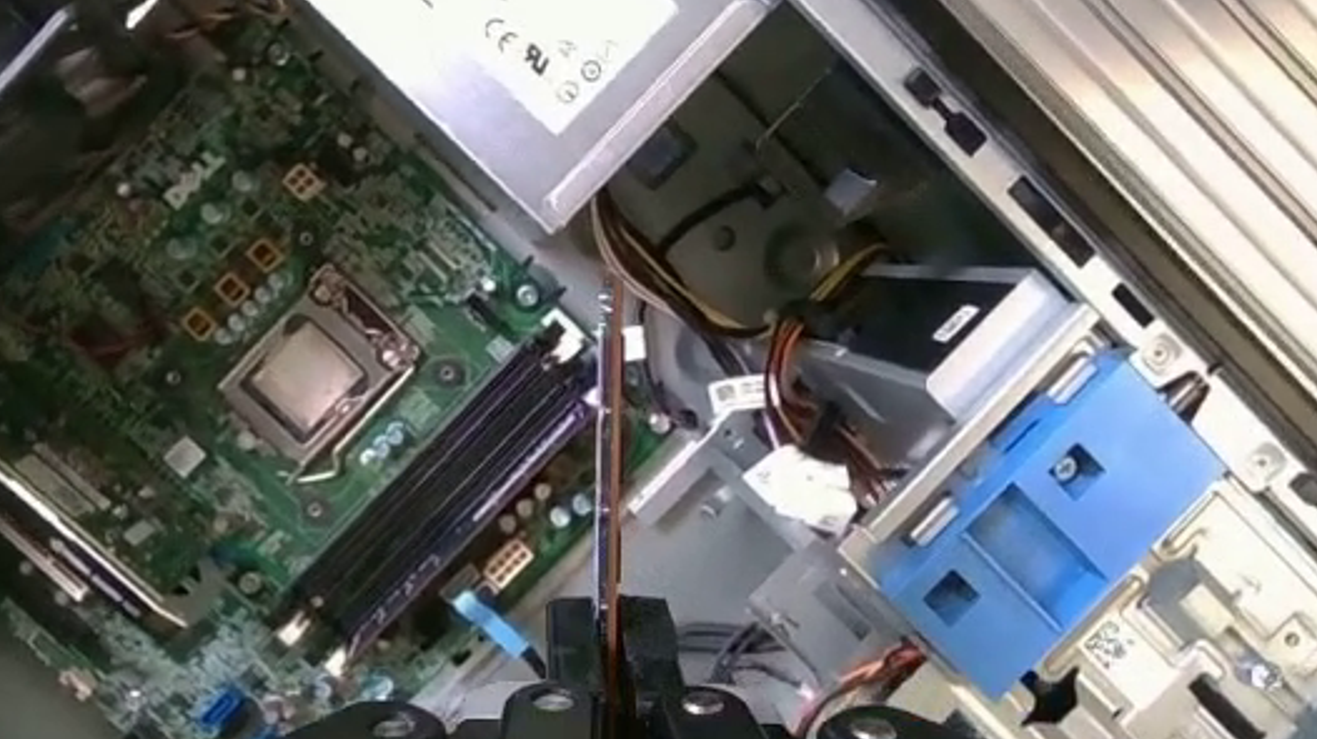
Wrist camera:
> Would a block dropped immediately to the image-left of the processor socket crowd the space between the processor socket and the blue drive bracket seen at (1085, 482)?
no
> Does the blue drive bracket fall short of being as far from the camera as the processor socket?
yes
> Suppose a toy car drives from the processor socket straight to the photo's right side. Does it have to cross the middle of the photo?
yes
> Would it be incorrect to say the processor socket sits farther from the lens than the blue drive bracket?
no
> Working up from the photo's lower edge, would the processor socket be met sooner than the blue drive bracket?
no
